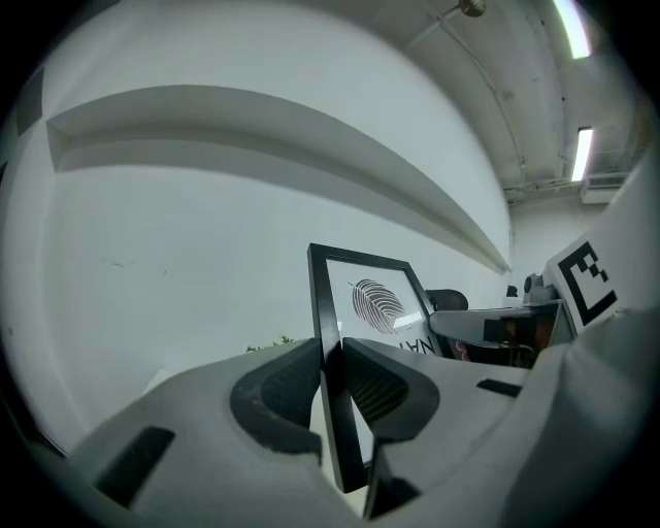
So how far away from us is the spot at 375,338 in this picture? Reply in plain English.
=> The spot at 375,338 has a depth from the camera of 131 mm.
If I'm looking through this camera, how far away is the spot at 383,281? Reply in plain English.
=> From the viewpoint of this photo, the spot at 383,281 is 164 mm away.
Is the spot at 323,316 set back farther from the camera than the spot at 196,308? True or false?
=> false
How far into the scene is the spot at 195,234, counting from the camera? Reply in plain English.
=> Relative to the camera, the spot at 195,234 sits at a depth of 328 mm.
Depth estimate for the spot at 455,336, please. Reply in plain English.
=> The spot at 455,336 has a depth from the camera of 119 mm.
Need depth of the spot at 450,175 from the camera. Reply in plain English.
=> From where the picture was taken, the spot at 450,175 is about 576 mm away.
